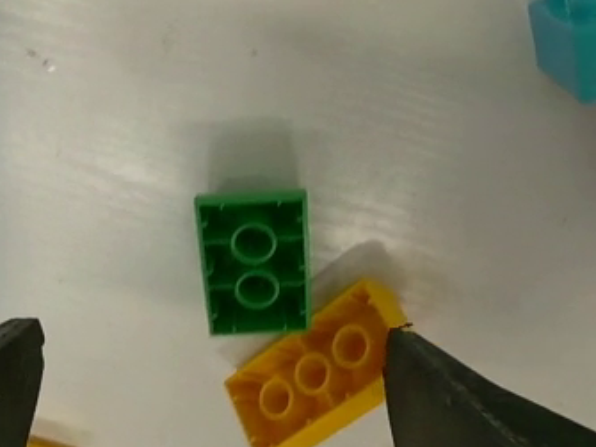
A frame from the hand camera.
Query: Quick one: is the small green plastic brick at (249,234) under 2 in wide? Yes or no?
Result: yes
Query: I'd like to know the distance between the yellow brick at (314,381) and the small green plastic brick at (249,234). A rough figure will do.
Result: 2 in
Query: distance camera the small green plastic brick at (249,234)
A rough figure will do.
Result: 8 in
